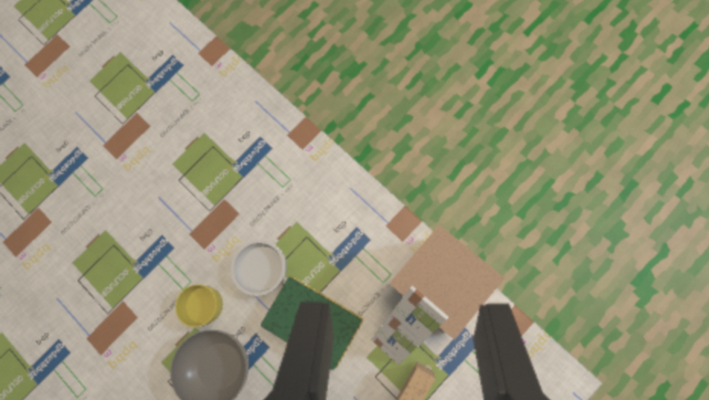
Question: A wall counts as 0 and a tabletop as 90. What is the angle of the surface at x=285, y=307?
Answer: about 90°

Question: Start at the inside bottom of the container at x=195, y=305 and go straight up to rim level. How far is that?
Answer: about 1.9 centimetres

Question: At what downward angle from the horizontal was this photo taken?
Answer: about 74°

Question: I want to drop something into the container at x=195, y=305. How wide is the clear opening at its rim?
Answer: about 4.7 centimetres

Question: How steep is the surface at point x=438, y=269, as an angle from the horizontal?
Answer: about 0°

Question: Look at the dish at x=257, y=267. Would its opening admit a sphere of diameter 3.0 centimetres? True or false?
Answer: true

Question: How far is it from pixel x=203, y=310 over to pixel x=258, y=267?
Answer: about 8.4 centimetres

